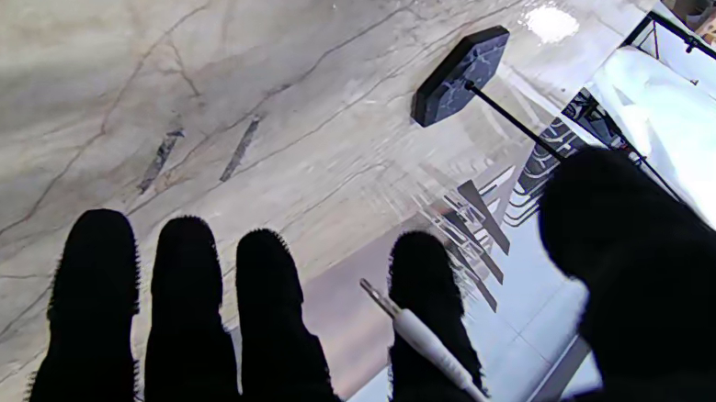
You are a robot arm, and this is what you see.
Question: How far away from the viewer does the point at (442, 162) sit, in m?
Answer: 0.624 m

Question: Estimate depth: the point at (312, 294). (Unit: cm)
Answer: 66.3 cm

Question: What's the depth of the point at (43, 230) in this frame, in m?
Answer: 0.207 m

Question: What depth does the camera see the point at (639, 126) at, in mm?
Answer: 3934 mm

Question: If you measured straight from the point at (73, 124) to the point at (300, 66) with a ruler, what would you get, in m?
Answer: 0.116 m

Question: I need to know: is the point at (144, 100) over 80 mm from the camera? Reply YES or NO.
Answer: YES

